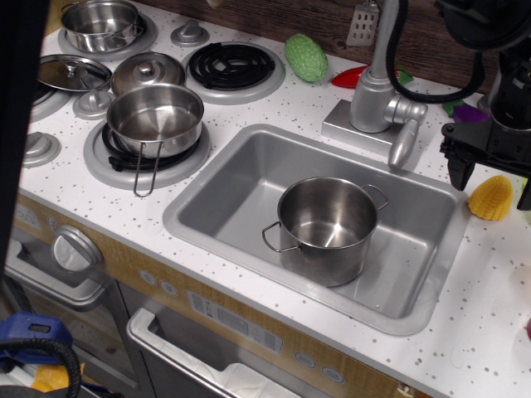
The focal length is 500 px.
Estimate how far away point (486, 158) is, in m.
0.41
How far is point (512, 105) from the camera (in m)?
0.34
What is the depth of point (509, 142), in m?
0.37
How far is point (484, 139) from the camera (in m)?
0.40
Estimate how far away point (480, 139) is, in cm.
39.6
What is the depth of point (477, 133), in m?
0.40
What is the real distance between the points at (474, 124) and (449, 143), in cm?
2.4
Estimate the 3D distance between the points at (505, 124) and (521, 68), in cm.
3.9
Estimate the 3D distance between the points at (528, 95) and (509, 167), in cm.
9.6
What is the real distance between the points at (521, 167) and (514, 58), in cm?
9.8
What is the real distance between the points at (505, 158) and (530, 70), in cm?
8.0
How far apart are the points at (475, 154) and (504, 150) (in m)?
0.03
